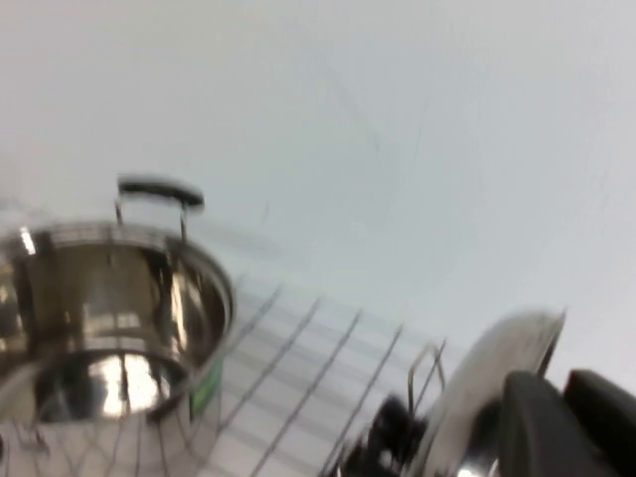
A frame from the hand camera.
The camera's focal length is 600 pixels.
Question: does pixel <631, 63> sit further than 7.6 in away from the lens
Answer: yes

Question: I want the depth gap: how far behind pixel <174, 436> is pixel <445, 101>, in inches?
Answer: 2.9 in

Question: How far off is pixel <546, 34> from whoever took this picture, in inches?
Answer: 17.1 in

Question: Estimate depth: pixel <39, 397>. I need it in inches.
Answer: 20.5 in

